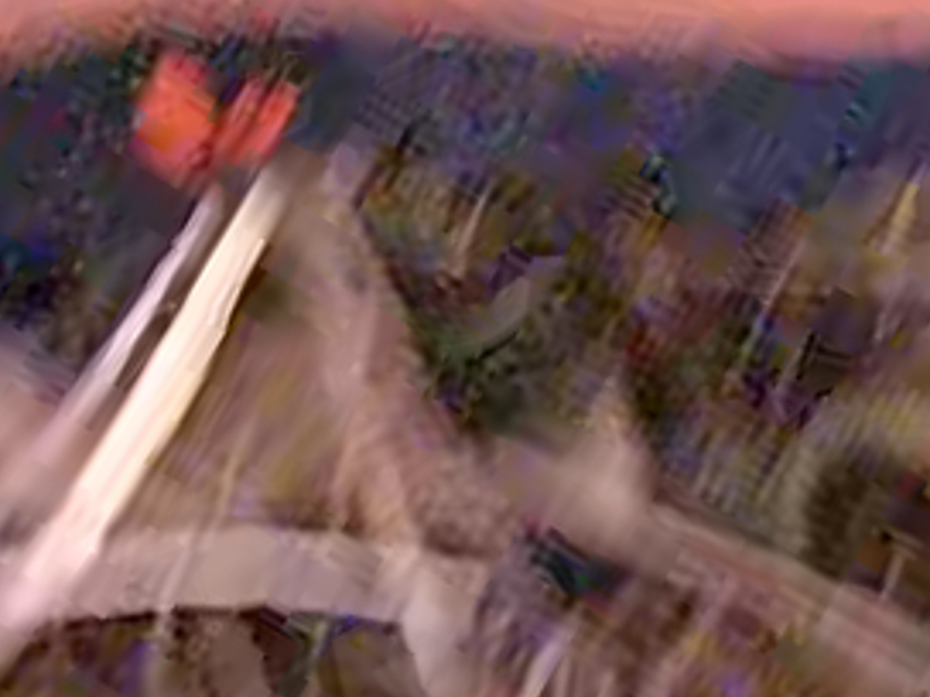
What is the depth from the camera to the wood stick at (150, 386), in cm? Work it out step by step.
Edges: (282, 192), (16, 628)
Physical size parallel to the image plane ~ 13.9 cm
Size in the image = sqrt((282 - 16)**2 + (628 - 192)**2) = 511 px
Focal length ~ 1920 px
Distance from the camera = focal length * physical size / size in the image = 1920 * 13.9 / 511 = 52.2 cm
